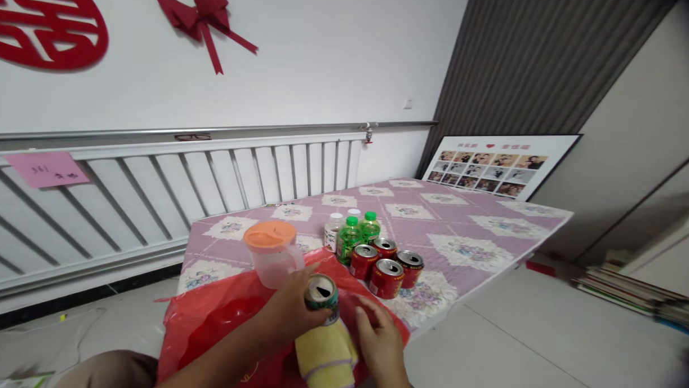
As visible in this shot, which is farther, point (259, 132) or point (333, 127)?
point (333, 127)

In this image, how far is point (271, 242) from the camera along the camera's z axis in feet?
1.20

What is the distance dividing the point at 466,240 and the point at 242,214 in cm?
94.6

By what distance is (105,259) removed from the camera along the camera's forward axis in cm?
58.9

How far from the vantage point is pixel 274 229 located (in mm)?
407

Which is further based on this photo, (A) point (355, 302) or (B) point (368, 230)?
(B) point (368, 230)

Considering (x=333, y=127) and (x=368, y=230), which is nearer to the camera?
(x=368, y=230)

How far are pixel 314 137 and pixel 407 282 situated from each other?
87.2 centimetres

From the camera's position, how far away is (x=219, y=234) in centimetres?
63.4

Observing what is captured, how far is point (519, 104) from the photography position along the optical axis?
4.139 feet

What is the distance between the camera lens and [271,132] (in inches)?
33.08

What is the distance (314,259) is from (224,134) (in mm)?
792

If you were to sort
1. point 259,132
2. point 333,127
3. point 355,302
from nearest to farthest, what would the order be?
1. point 355,302
2. point 259,132
3. point 333,127

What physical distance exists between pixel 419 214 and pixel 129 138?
1309 millimetres

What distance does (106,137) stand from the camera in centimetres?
49.3

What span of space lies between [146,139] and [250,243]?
72.8 centimetres

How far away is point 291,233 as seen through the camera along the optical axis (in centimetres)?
39.6

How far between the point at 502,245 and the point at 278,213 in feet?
2.83

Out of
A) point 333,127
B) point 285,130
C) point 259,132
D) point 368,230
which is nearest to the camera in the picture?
point 368,230

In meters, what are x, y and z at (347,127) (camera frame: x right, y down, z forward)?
(0.008, -0.521, 1.085)

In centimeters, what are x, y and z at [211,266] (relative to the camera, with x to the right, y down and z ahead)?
(-41.3, 30.2, 47.2)

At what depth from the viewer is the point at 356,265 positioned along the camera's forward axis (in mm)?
479

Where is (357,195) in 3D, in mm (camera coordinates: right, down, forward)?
(66, 11, 1143)
